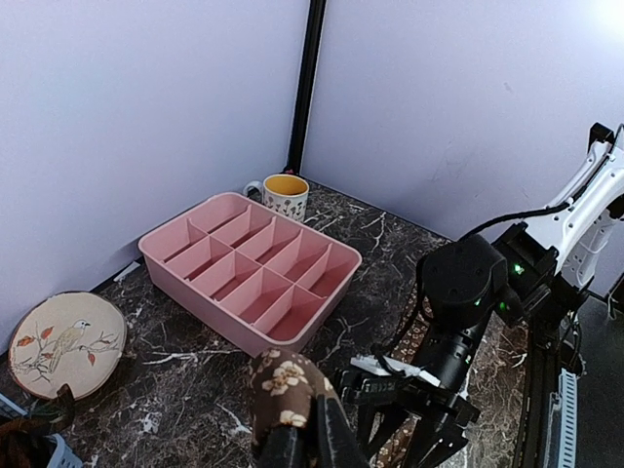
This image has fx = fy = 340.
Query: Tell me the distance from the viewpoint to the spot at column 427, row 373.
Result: 10.4 in.
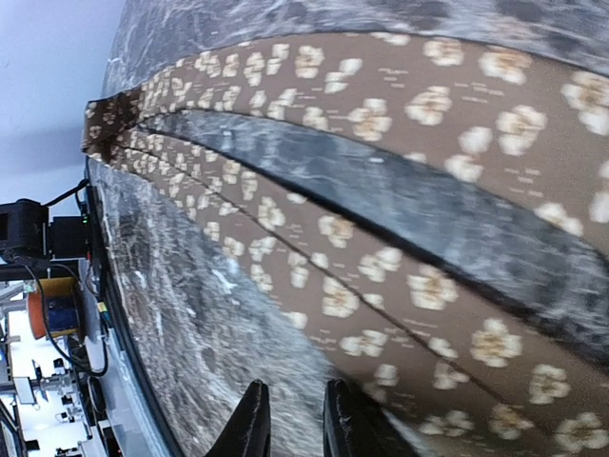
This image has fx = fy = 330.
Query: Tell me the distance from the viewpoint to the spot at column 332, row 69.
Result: 3.6 in.
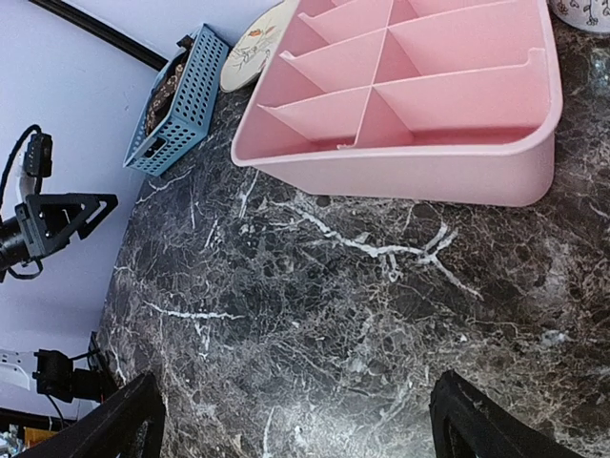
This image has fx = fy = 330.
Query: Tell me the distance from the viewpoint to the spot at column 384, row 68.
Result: 8.0 in.
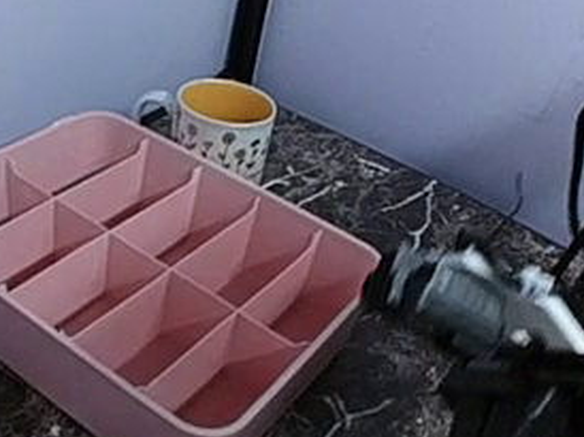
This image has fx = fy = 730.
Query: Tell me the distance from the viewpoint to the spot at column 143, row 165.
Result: 24.7 in.
